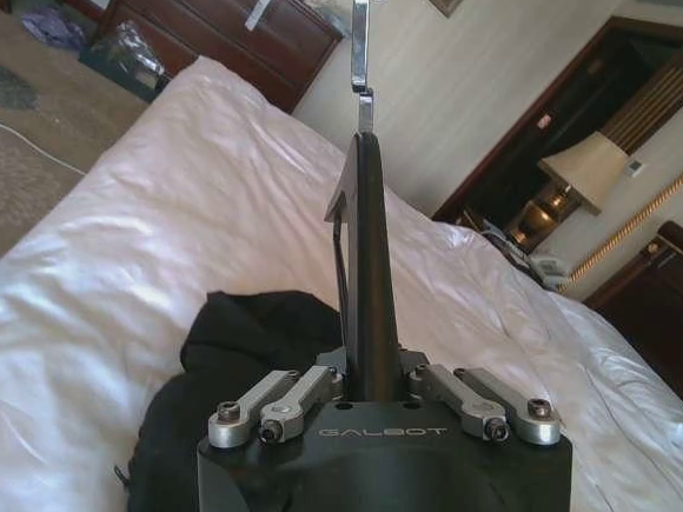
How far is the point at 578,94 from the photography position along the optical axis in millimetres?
3478

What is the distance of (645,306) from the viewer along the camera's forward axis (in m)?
2.096

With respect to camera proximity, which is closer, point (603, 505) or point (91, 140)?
point (603, 505)

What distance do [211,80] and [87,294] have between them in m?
0.971

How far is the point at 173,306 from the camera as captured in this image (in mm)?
540

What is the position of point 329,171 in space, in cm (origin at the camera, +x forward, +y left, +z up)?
(137.9, 3.7, 25.1)

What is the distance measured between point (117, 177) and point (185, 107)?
42.2cm

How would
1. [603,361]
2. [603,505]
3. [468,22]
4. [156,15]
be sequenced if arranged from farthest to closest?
[468,22], [156,15], [603,361], [603,505]

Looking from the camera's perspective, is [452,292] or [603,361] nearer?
[452,292]

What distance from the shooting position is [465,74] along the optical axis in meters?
3.474

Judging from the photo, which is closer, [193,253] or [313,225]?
[193,253]

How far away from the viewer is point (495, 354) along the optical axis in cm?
106.6

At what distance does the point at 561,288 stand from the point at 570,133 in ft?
5.308

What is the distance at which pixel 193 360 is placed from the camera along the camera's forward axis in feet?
1.428

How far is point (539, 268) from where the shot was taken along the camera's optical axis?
2.397 meters

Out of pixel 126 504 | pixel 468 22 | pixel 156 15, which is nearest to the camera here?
pixel 126 504

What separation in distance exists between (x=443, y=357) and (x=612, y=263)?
6.364 feet

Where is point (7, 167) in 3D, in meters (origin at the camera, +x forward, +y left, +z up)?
(1.482, 1.072, 0.284)

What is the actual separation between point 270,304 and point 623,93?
143.18 inches

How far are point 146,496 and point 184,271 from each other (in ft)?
1.049

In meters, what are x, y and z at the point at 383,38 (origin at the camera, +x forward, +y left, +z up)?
(3.273, -0.296, 1.543)

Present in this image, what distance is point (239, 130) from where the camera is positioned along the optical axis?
1.132m

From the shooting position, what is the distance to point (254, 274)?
691 mm
